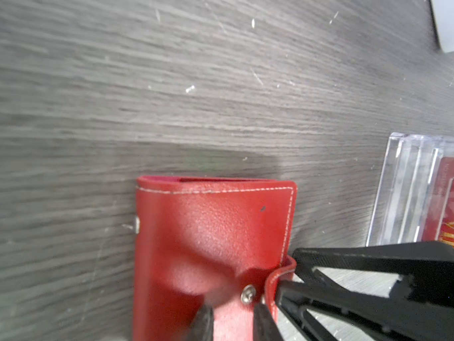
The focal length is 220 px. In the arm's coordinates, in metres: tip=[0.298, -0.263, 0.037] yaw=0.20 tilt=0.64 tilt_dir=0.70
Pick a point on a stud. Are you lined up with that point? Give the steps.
Stud: at (248, 294)
Spot straight below the gripper: (223, 318)
Gap right in the picture ≈ 0.013 m
Gap up in the picture ≈ 0.007 m
Picture right, in the arm's axes = (cos(yaw), sin(yaw)) = (cos(0.20), sin(0.20)) = (0.980, 0.199)
Picture up, in the arm's axes = (-sin(yaw), cos(yaw)) = (-0.199, 0.980)
Move = gap right × picture right + gap up × picture up = 0.013 × (0.980, 0.199) + 0.007 × (-0.199, 0.980) = (0.011, 0.009) m
Target = tip + move = (0.298, -0.263) + (0.011, 0.009) = (0.309, -0.254) m
Distance to move = √(0.011² + 0.009²) = 0.014 m
Lined up (within 0.02 m)? 0.014 < 0.02, so yes
